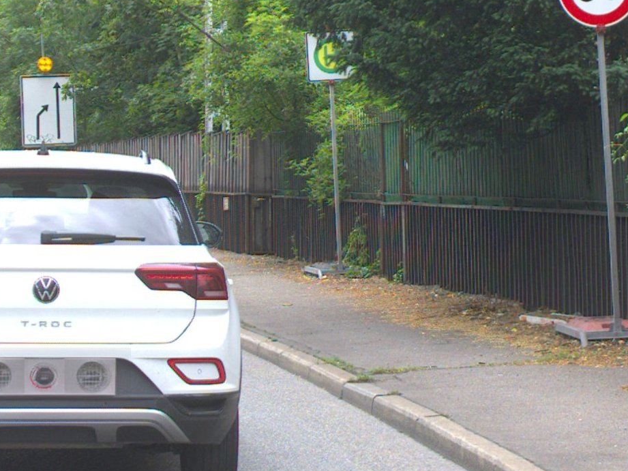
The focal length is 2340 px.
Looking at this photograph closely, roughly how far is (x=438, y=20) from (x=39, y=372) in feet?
42.7

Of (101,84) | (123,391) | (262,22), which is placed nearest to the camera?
(123,391)

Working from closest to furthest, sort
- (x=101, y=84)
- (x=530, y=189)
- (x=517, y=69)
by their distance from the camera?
1. (x=517, y=69)
2. (x=530, y=189)
3. (x=101, y=84)

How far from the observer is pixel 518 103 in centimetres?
2031

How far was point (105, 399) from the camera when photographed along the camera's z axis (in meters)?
9.51

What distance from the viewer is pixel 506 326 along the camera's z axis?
19.3 meters

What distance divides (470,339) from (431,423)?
523cm

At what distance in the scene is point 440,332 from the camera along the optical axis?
19219mm

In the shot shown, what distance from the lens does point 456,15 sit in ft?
63.3

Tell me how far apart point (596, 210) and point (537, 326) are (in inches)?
47.9

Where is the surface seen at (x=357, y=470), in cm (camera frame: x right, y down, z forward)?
(22, 116, 1162)

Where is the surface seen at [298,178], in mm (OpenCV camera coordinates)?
(-233, -867, 35971)

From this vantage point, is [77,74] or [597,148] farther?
[77,74]

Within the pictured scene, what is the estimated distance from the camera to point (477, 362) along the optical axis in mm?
16226

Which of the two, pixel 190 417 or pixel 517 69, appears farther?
pixel 517 69

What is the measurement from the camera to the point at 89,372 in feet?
30.9

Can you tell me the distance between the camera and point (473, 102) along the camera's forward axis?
19.7m

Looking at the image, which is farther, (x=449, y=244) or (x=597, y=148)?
(x=449, y=244)

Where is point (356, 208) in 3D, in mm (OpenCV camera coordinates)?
(495, -322, 27507)

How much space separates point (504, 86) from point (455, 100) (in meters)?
0.45

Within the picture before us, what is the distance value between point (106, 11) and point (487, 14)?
36.8m

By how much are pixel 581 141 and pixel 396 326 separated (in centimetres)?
223

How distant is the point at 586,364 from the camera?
15.7 meters
